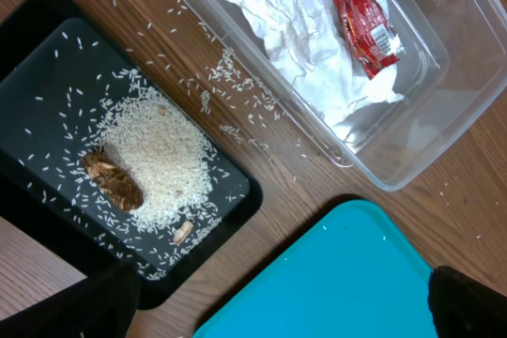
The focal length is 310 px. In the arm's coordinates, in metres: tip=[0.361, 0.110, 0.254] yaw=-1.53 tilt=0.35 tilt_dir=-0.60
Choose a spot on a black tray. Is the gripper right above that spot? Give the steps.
Black tray: pixel (28, 75)
Spot straight below the gripper: (237, 161)
Gap right in the image ≈ -0.192 m
Gap up in the image ≈ 0.085 m
Image right, in the arm's axes = (cos(yaw), sin(yaw)) = (cos(-1.53), sin(-1.53)) = (0.041, -0.999)
Image up, in the arm's axes = (-sin(yaw), cos(yaw)) = (0.999, 0.041)
Move = gap right × image right + gap up × image up = -0.192 × (0.041, -0.999) + 0.085 × (0.999, 0.041) = (0.077, 0.195) m
Goal = tip + move = (0.361, 0.110) + (0.077, 0.195) = (0.438, 0.305) m
Distance to move = √(0.077² + 0.195²) = 0.210 m
Lined up (within 0.02 m)? 0.210 ≥ 0.02, so no
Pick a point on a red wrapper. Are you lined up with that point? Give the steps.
Red wrapper: pixel (371, 37)
Spot straight below the gripper: (237, 161)
Gap right in the image ≈ 0.137 m
Gap up in the image ≈ 0.133 m
Image right, in the arm's axes = (cos(yaw), sin(yaw)) = (cos(-1.53), sin(-1.53)) = (0.041, -0.999)
Image up, in the arm's axes = (-sin(yaw), cos(yaw)) = (0.999, 0.041)
Move = gap right × image right + gap up × image up = 0.137 × (0.041, -0.999) + 0.133 × (0.999, 0.041) = (0.138, -0.131) m
Goal = tip + move = (0.361, 0.110) + (0.138, -0.131) = (0.499, -0.021) m
Distance to move = √(0.138² + (-0.131)²) = 0.190 m
Lined up (within 0.02 m)? 0.190 ≥ 0.02, so no
